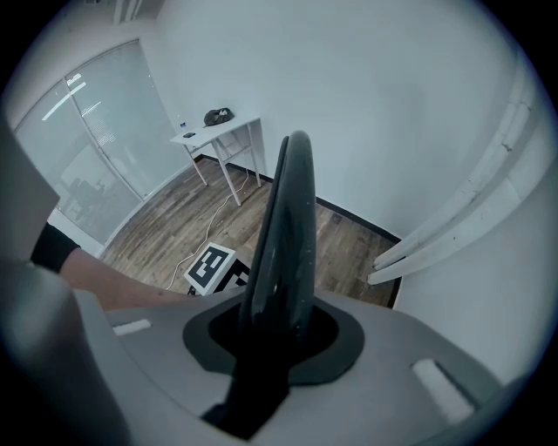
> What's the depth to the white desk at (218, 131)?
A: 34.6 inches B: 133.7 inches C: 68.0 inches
A
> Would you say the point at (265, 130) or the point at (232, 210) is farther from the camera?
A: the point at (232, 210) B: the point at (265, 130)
A
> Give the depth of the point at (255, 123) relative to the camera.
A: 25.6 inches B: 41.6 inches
B
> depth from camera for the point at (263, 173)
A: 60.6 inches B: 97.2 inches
A
